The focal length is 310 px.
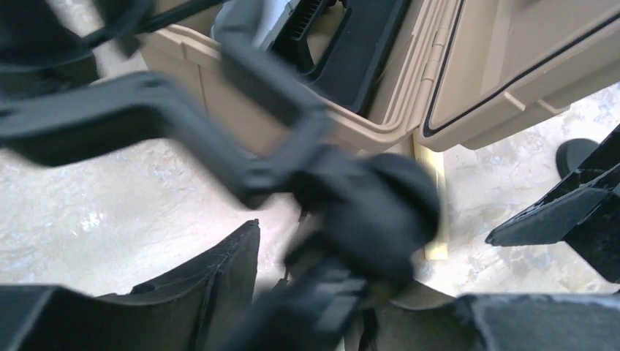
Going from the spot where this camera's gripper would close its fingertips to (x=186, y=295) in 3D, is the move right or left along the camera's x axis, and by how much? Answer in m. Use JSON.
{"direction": "left", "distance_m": 0.020}

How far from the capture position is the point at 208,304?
0.071 meters

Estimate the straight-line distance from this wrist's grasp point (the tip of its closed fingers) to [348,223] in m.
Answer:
0.058

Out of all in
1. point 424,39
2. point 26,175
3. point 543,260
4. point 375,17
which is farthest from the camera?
point 543,260

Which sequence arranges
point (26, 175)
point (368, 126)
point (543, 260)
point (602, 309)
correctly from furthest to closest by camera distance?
point (543, 260) > point (26, 175) > point (368, 126) > point (602, 309)

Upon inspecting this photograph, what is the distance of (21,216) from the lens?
11.60 inches

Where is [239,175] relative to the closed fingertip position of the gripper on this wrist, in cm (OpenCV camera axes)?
(-1.2, -2.5, -6.5)

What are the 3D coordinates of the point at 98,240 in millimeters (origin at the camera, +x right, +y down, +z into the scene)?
(-211, 60, 303)

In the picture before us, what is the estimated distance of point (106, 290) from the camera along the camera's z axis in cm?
29.0

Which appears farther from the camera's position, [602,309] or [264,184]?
[264,184]

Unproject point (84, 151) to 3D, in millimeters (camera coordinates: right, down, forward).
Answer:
(-64, -8, 86)

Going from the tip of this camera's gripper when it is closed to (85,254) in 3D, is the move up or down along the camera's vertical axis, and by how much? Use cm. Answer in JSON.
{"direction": "down", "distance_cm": 4.9}

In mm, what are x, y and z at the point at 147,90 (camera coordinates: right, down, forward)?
(-46, -24, 85)

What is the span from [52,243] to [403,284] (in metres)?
0.346

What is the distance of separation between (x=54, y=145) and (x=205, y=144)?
0.039 meters

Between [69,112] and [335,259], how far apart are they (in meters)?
0.083

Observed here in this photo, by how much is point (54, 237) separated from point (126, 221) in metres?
0.062

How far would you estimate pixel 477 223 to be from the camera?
16.15 inches

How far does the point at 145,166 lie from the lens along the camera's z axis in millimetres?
337

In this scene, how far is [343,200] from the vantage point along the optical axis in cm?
9.4

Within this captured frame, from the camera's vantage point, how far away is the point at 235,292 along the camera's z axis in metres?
0.096

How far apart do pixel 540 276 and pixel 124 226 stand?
1.645ft

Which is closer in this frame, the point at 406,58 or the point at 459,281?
the point at 406,58

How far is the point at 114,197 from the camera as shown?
0.319m

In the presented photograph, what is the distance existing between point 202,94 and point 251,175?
0.231 m

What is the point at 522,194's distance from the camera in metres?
0.445

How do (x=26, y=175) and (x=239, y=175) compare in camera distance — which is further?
(x=26, y=175)
